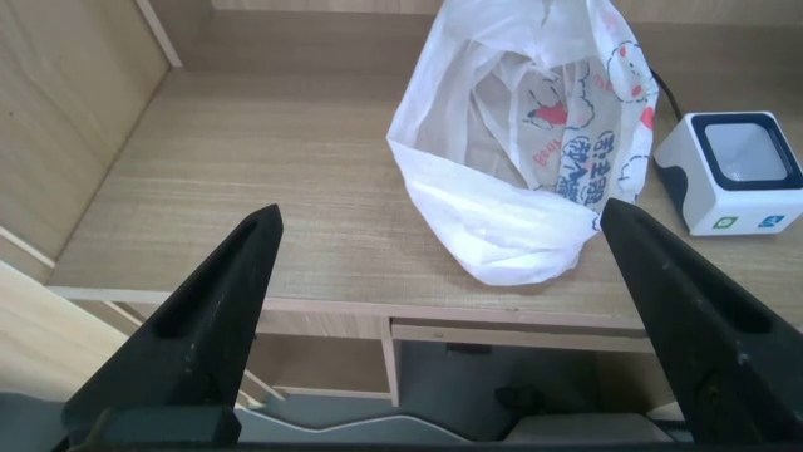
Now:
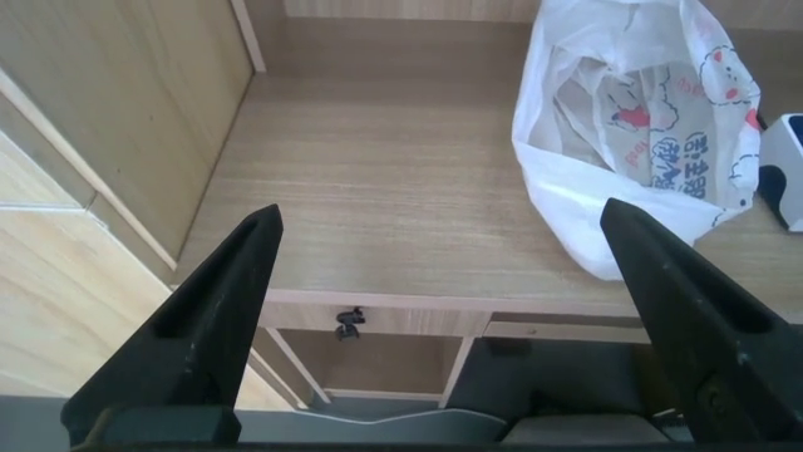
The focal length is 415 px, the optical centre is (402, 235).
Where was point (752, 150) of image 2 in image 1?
[642, 150]
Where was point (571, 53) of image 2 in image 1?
[490, 47]
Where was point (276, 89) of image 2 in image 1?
[189, 85]
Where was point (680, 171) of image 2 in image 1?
[587, 171]
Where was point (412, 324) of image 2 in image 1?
[314, 326]
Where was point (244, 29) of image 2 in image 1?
[150, 23]
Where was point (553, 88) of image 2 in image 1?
[470, 84]
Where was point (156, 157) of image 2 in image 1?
[20, 156]
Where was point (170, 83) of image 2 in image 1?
[39, 79]
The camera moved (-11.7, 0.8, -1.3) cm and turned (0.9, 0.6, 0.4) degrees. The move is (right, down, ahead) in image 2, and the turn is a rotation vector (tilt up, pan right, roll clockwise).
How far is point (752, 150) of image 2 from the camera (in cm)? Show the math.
In image 1: (642, 150)
Lens distortion: small
Corrected for the turn = (642, 150) rotated by (-0.9, -0.6, -0.4) degrees = (635, 156)
Shift in x = 635 − 752 = -117 px
Pixels from centre = 635 − 402 = 233 px
Depth = (focal length × move right − pixels from centre × move ahead) ÷ shift = (415 × (-11.7) − 233 × (-1.3)) ÷ (-117) = (-4855.5 − (-302.9)) ÷ (-117) = -4552.6 ÷ (-117) = 38.9 cm
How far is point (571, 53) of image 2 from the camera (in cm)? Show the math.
In image 1: (490, 47)
Lens distortion: small
Corrected for the turn = (490, 47) rotated by (-0.9, -0.6, -0.4) degrees = (484, 55)
Shift in x = 484 − 571 = -87 px
Pixels from centre = 484 − 402 = 82 px
Depth = (focal length × move right − pixels from centre × move ahead) ÷ shift = (415 × (-11.7) − 82 × (-1.3)) ÷ (-87) = (-4855.5 − (-106.6)) ÷ (-87) = -4748.9 ÷ (-87) = 54.6 cm
